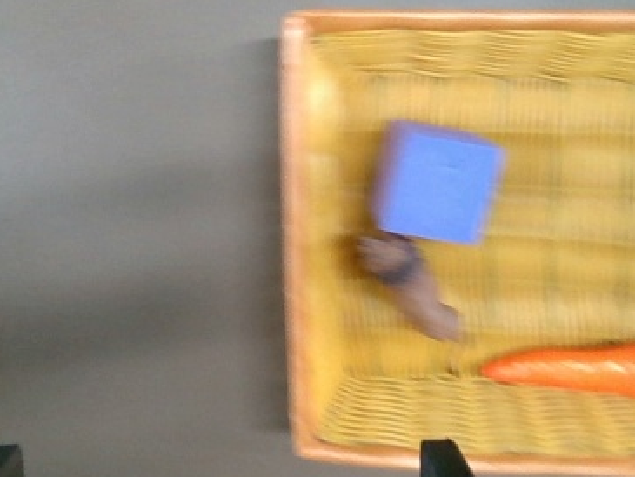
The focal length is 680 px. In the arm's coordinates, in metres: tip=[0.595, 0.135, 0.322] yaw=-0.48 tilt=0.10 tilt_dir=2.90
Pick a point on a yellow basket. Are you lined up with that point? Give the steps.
Yellow basket: pixel (604, 107)
Going straight down, the gripper lands at: (286, 248)
Offset right in the image ≈ 0.210 m
Offset up in the image ≈ 0.082 m
Image right, in the arm's axes = (cos(yaw), sin(yaw)) = (cos(-0.48), sin(-0.48)) = (0.887, -0.462)
Image up, in the arm's axes = (-sin(yaw), cos(yaw)) = (0.462, 0.887)
Move = offset right × image right + offset up × image up = 0.210 × (0.887, -0.462) + 0.082 × (0.462, 0.887) = (0.224, -0.024) m
Goal = tip + move = (0.595, 0.135) + (0.224, -0.024) = (0.819, 0.111) m
Distance to move = √(0.224² + (-0.024)²) = 0.225 m
Lined up (within 0.02 m)? 0.225 ≥ 0.02, so no
